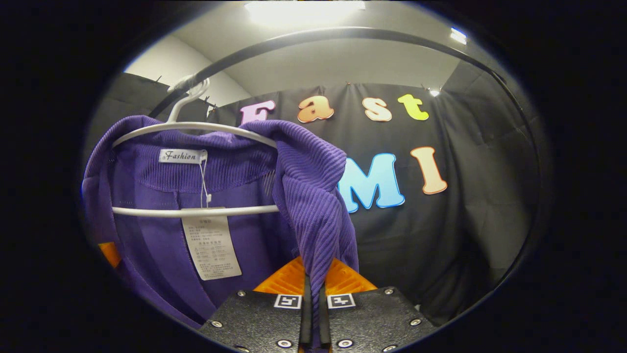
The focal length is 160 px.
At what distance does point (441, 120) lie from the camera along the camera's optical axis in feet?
2.370

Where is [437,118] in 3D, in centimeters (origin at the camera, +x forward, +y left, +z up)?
(74.5, -84.6, 48.0)

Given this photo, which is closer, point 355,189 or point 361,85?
point 355,189

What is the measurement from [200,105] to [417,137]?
5.305ft

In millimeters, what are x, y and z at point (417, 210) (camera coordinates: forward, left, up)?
(642, -506, -167)

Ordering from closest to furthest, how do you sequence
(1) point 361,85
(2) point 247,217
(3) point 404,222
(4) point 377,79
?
1. (2) point 247,217
2. (3) point 404,222
3. (1) point 361,85
4. (4) point 377,79

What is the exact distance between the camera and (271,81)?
2021 millimetres

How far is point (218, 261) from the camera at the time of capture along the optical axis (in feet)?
0.380

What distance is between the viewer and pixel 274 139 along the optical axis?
0.455 feet

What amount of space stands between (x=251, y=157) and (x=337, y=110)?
0.873 metres

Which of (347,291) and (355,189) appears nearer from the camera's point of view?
(347,291)

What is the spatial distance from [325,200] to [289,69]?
8.425 feet

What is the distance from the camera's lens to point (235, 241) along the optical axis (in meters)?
0.133

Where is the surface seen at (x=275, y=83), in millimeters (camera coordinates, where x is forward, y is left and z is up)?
(2073, 639, 1818)

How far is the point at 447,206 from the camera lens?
1.991ft

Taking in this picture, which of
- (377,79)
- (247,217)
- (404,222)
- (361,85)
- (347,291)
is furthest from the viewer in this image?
(377,79)

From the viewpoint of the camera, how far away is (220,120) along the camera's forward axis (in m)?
0.957

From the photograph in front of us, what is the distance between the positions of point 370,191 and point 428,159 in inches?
16.25

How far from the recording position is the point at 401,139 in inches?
29.77

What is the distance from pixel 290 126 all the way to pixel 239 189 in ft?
0.273

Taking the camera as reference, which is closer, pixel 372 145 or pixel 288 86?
pixel 372 145

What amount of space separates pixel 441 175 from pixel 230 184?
0.939 metres

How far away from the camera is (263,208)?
0.142 m
